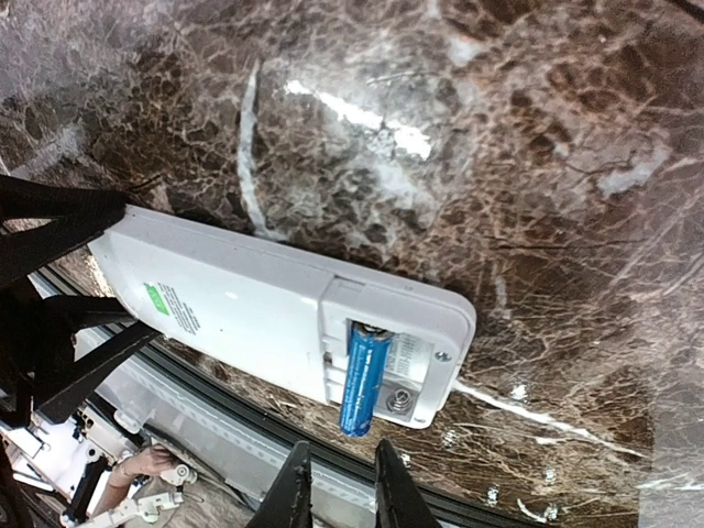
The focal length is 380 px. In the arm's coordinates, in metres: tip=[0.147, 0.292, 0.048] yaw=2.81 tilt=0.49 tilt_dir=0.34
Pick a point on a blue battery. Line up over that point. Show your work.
Blue battery: pixel (370, 343)
Where the gripper would land: (363, 409)
Offset right in the picture: about -0.002 m
Offset up in the picture: about 0.027 m
Picture right, in the arm's axes = (cos(yaw), sin(yaw)) = (cos(2.81), sin(2.81)) = (-0.946, 0.326)
Picture up, in the arm's axes = (-sin(yaw), cos(yaw)) = (-0.326, -0.946)
Move = offset right * picture right + offset up * picture up = -0.002 * (-0.946, 0.326) + 0.027 * (-0.326, -0.946) = (-0.007, -0.026) m
Goal = tip + move = (0.147, 0.292) + (-0.007, -0.026) = (0.140, 0.266) m
Length of the move = sqrt((-0.007)^2 + (-0.026)^2) = 0.027 m
Lined up before moving (within 0.02 m)? 0.027 >= 0.02, so no
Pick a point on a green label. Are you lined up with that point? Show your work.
Green label: pixel (160, 305)
Where the gripper would land: (363, 409)
Offset right in the picture: about -0.078 m
Offset up in the picture: about 0.009 m
Picture right, in the arm's axes = (cos(yaw), sin(yaw)) = (cos(2.81), sin(2.81)) = (-0.946, 0.326)
Picture up, in the arm's axes = (-sin(yaw), cos(yaw)) = (-0.326, -0.946)
Move = offset right * picture right + offset up * picture up = -0.078 * (-0.946, 0.326) + 0.009 * (-0.326, -0.946) = (0.071, -0.034) m
Goal = tip + move = (0.147, 0.292) + (0.071, -0.034) = (0.218, 0.258) m
Length of the move = sqrt(0.071^2 + (-0.034)^2) = 0.079 m
Lined up (within 0.02 m)? 0.079 >= 0.02, so no
